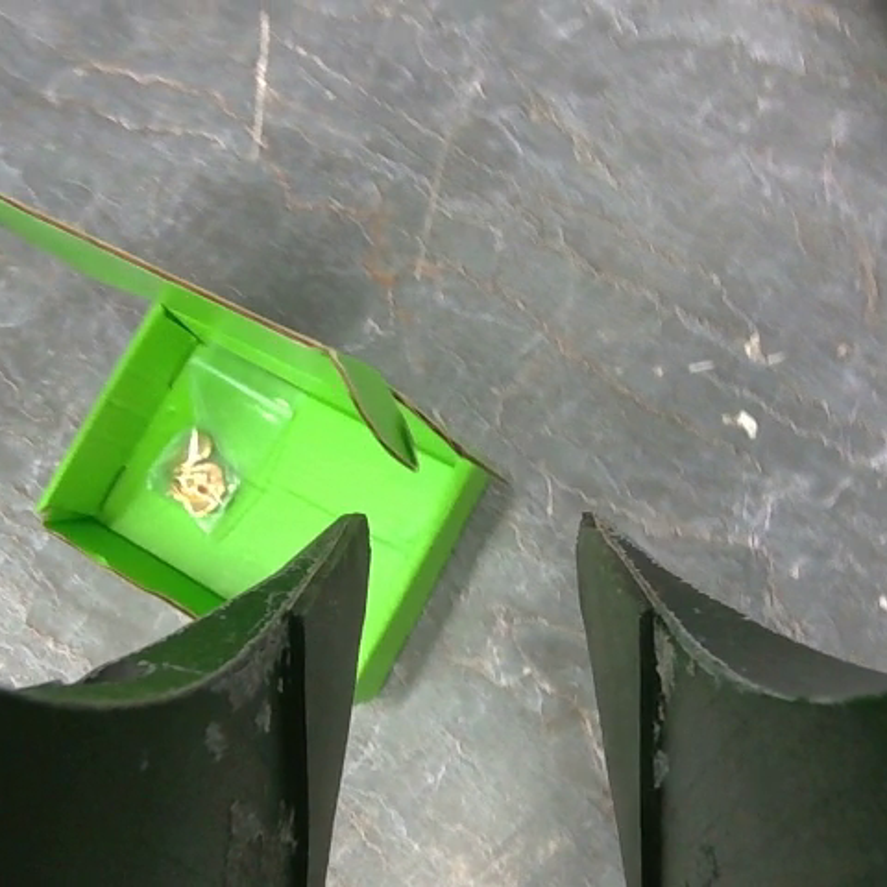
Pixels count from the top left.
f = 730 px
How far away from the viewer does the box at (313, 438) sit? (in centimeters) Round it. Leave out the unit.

25

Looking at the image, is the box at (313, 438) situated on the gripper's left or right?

left

